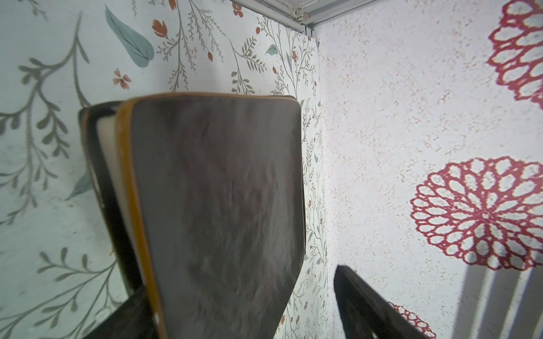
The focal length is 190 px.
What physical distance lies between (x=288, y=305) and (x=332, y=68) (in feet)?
1.514

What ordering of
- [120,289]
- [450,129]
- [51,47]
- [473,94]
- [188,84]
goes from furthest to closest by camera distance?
1. [450,129]
2. [473,94]
3. [188,84]
4. [120,289]
5. [51,47]

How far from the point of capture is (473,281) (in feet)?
1.260

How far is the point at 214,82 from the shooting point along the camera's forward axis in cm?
18.7

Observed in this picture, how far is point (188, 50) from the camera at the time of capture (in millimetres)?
163

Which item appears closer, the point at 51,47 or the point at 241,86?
the point at 51,47

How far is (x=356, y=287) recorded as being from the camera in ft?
0.264

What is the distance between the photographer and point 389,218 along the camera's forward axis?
44.3cm

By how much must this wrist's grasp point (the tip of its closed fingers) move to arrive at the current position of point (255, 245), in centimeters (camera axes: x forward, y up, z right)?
(6.7, -1.1, 0.1)

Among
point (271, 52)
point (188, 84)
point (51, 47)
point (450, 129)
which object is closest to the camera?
point (51, 47)

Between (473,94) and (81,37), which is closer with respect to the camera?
(81,37)

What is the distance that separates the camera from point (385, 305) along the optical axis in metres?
0.070

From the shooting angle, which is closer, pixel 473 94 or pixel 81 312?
pixel 81 312

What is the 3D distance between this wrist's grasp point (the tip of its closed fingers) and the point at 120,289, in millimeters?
107

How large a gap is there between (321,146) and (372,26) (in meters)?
0.227

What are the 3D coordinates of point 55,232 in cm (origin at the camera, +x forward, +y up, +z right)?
(10.7, -3.4, -11.3)

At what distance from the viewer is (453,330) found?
43.1 cm

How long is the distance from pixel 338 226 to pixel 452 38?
0.418 meters

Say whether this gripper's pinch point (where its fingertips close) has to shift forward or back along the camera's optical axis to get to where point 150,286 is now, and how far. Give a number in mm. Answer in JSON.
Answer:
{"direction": "back", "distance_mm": 18}

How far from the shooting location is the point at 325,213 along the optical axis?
19.10 inches

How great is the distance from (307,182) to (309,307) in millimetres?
281

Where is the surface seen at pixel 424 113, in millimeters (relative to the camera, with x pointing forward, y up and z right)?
(351, 95, 313)

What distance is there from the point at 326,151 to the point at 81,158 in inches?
18.26

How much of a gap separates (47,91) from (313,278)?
507mm

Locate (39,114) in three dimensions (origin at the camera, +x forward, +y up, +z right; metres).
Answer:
(0.100, 0.027, -0.114)

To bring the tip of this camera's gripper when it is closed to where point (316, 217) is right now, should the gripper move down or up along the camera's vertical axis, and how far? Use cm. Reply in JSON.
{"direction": "down", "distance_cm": 5.4}

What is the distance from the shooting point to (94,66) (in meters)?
0.116
